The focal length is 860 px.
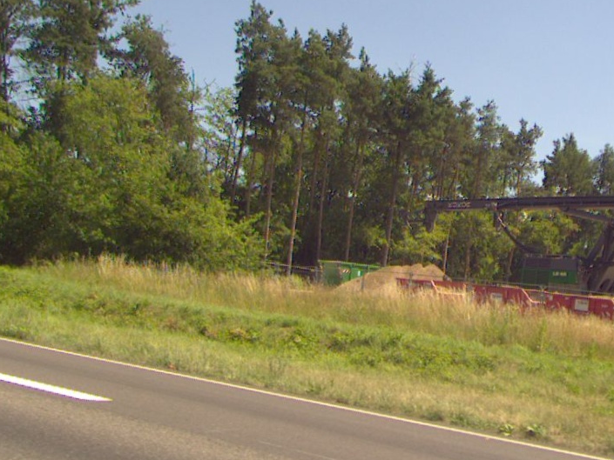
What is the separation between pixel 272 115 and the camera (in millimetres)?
60299

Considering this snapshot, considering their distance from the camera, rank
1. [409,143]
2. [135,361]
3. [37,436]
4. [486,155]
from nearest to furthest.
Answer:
[37,436]
[135,361]
[409,143]
[486,155]

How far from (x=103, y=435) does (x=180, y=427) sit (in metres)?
1.00

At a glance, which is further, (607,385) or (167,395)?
(607,385)

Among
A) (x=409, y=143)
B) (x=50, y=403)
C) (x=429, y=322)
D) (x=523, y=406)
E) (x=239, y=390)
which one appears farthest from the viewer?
(x=409, y=143)

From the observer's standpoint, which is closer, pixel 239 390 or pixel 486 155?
pixel 239 390

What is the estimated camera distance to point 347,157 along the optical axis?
70.0 m

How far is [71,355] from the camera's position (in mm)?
16173

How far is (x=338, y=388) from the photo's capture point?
14597 millimetres

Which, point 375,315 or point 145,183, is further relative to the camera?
point 145,183

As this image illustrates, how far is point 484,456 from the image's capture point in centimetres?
940

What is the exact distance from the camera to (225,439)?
875 centimetres

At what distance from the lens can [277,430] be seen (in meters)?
9.81

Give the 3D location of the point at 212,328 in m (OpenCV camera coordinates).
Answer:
(-2.48, 2.60, 23.96)

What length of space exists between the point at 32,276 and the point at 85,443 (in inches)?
1169

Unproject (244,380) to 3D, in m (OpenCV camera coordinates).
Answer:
(-1.01, 2.43, 14.54)

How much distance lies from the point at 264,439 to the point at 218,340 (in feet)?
46.5

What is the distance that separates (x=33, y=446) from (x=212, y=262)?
3499 centimetres

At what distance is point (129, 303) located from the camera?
27.3 metres

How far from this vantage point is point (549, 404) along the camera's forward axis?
15101 millimetres

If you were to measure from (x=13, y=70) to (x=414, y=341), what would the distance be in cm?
3810

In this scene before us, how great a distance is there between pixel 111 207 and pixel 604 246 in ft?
80.6

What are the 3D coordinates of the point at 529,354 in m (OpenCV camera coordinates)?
(5.45, 2.90, 20.36)
